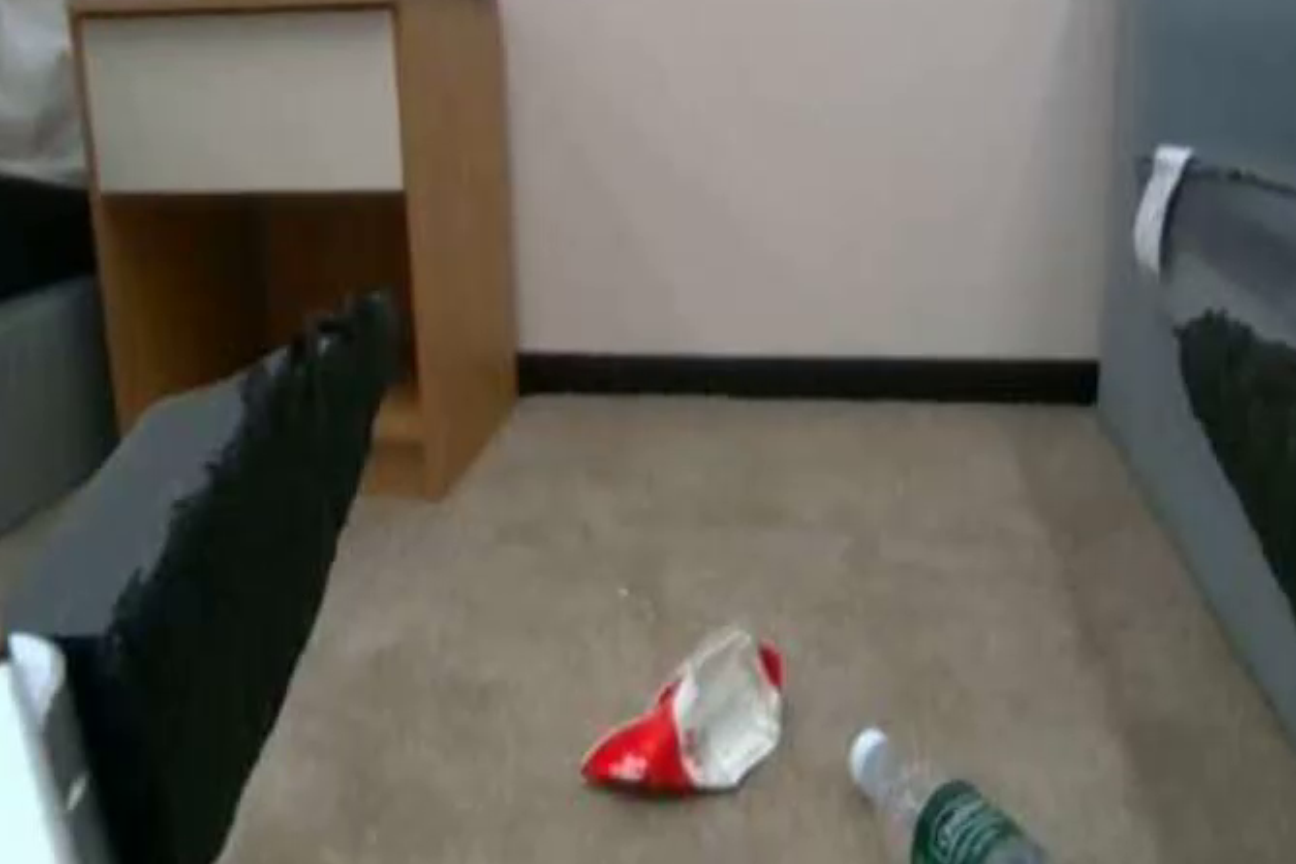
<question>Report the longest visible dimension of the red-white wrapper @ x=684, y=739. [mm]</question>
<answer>I make the red-white wrapper @ x=684, y=739 about 143 mm.</answer>
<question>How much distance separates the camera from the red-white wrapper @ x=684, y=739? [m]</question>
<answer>Its depth is about 0.694 m.</answer>
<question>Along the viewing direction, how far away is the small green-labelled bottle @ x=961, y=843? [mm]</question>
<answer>The small green-labelled bottle @ x=961, y=843 sits about 564 mm away.</answer>
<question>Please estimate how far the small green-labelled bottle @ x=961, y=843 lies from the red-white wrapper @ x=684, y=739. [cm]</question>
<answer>The distance is about 21.3 cm.</answer>
